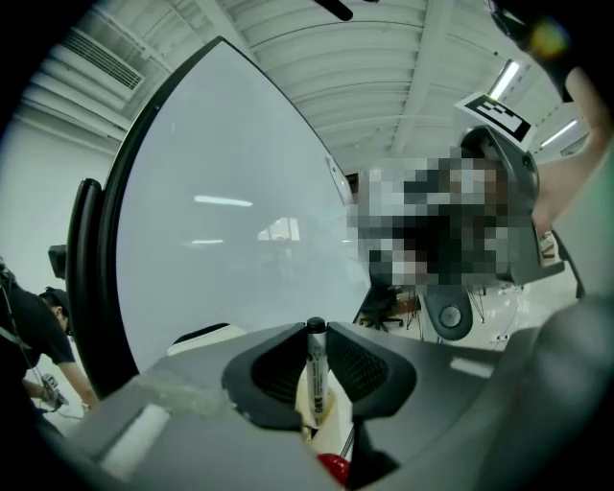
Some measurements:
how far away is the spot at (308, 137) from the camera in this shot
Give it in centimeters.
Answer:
It's 52.8 cm away.
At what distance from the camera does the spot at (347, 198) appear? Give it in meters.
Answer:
About 0.894 m from the camera.
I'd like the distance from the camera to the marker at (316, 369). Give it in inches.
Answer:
It's roughly 3.7 in from the lens.
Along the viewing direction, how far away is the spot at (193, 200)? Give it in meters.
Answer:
It's 0.122 m away.
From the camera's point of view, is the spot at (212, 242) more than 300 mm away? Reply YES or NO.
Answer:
NO
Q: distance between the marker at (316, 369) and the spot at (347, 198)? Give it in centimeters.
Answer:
Somewhere around 93.2 cm.
